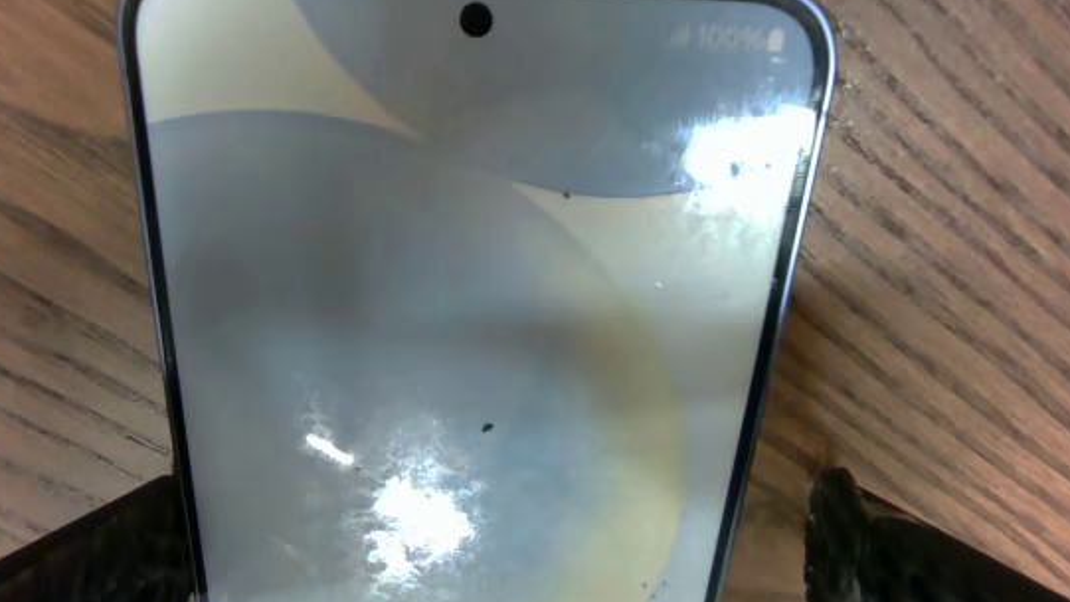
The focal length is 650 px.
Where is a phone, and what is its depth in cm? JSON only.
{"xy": [475, 155], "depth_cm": 7.2}
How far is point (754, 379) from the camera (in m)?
0.081
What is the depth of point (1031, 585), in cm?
6.4
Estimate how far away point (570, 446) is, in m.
0.084
